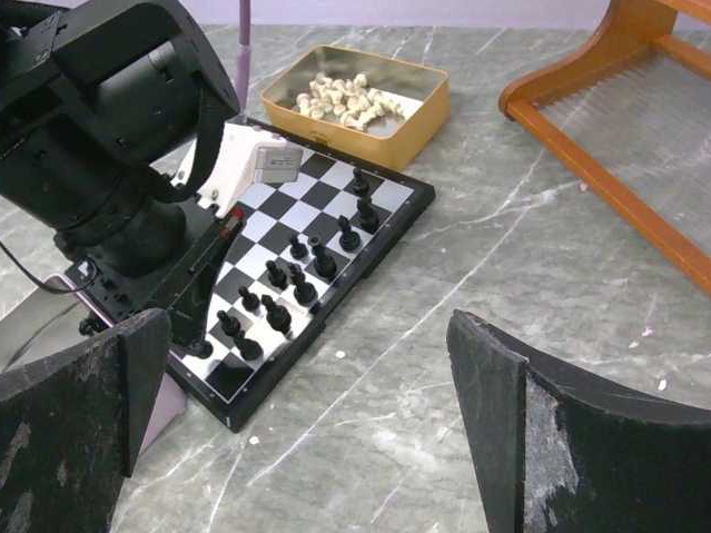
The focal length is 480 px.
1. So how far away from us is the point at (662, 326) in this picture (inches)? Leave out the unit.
14.1
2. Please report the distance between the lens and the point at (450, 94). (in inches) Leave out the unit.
20.3
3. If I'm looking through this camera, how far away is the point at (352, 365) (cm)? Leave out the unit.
38.8
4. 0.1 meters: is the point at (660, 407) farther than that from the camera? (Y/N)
N.
